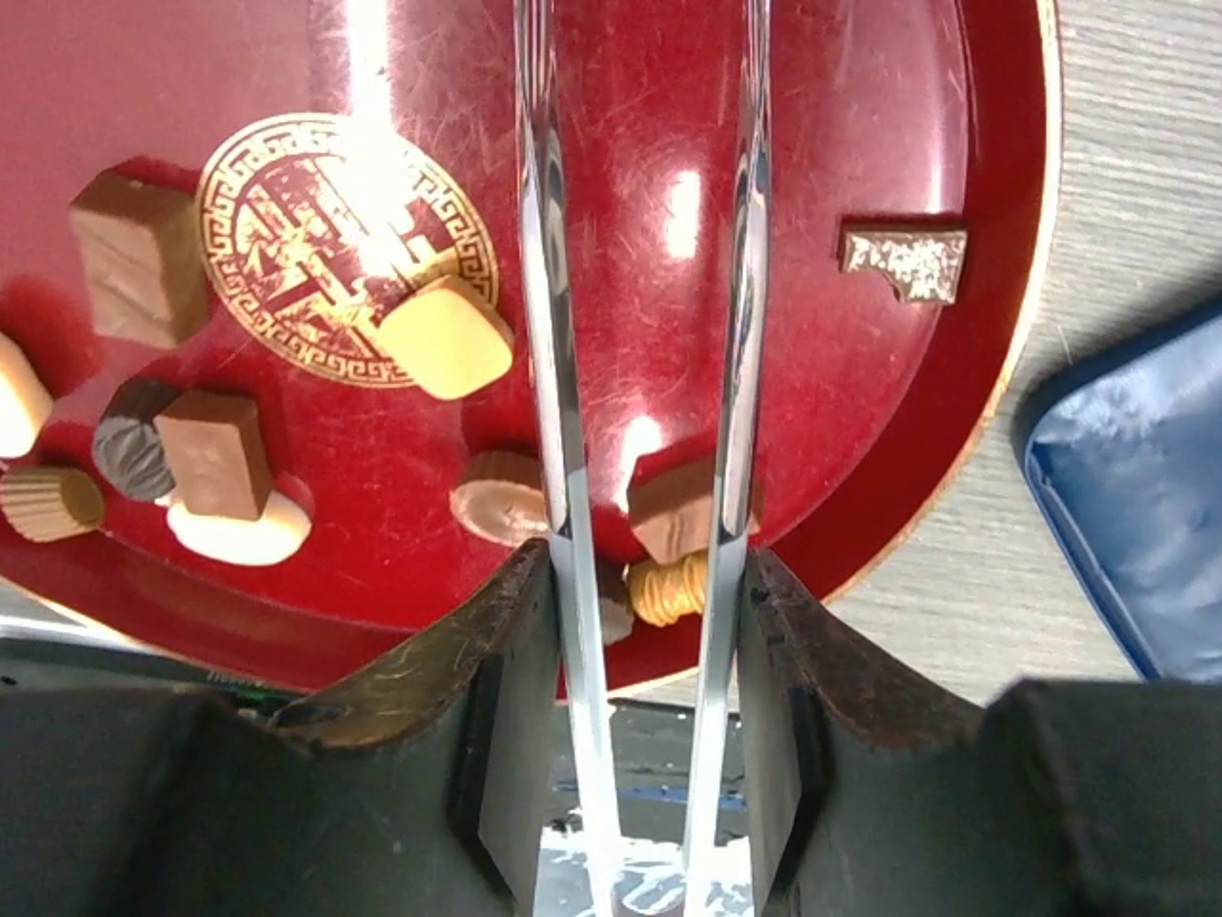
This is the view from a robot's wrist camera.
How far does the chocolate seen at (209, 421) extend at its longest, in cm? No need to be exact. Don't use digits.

four centimetres

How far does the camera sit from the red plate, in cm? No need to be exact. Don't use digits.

seventeen centimetres

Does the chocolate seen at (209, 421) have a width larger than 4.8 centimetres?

nope

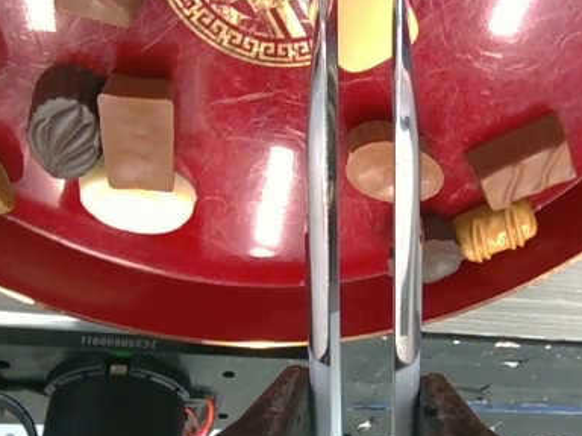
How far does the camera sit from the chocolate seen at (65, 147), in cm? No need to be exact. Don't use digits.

twenty centimetres

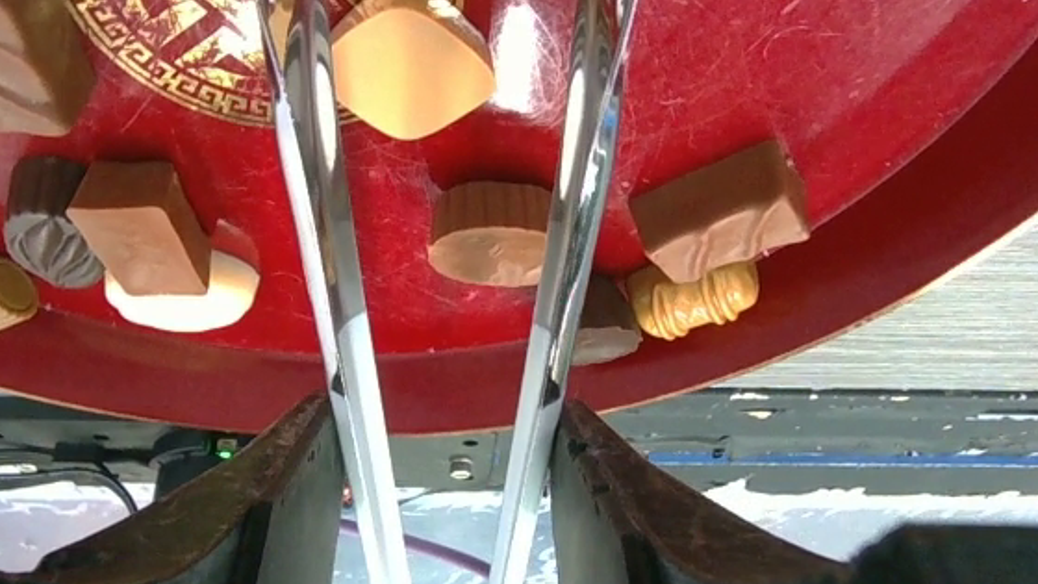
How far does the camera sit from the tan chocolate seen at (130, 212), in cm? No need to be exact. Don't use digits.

seventeen centimetres

